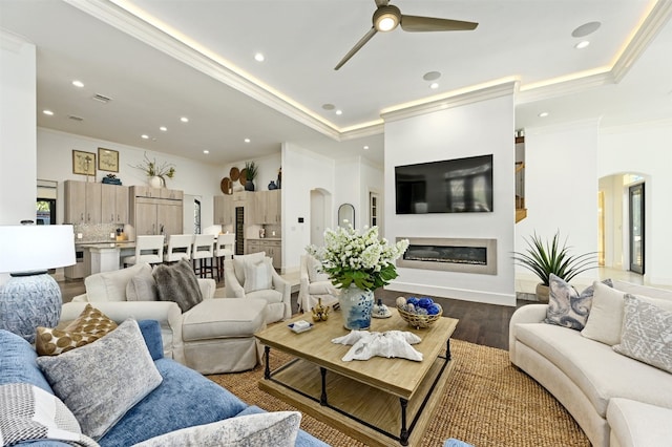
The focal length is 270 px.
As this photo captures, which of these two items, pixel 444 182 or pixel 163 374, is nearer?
pixel 163 374

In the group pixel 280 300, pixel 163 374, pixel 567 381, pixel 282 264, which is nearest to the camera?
pixel 163 374

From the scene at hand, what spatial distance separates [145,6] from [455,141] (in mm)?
4161

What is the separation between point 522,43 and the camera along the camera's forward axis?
3.09m

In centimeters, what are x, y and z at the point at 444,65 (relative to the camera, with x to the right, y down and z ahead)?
(141, -204, 353)

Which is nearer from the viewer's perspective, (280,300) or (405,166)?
(280,300)

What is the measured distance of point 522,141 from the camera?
496 centimetres

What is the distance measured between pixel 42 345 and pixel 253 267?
6.74 ft

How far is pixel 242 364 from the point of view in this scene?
2160 millimetres

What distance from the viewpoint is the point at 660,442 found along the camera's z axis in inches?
40.5

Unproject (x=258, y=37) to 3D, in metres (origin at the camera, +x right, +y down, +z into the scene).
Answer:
(-0.85, -2.05, 3.00)

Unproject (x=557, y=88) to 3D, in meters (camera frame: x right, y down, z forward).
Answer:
(3.16, -1.93, 3.90)

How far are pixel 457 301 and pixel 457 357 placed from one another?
191 cm

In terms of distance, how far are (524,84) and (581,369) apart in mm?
4031

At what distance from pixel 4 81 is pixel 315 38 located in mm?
3028

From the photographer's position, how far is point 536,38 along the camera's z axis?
3.00 m

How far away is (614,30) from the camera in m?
2.92

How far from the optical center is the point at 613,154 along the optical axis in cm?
509

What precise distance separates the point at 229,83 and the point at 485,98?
12.0 ft

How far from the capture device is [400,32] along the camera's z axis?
2.91 m

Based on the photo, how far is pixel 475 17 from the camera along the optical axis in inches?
107

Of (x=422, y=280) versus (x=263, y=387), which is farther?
(x=422, y=280)

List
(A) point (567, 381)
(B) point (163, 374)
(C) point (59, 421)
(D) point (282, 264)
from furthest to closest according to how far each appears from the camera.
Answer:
1. (D) point (282, 264)
2. (A) point (567, 381)
3. (B) point (163, 374)
4. (C) point (59, 421)
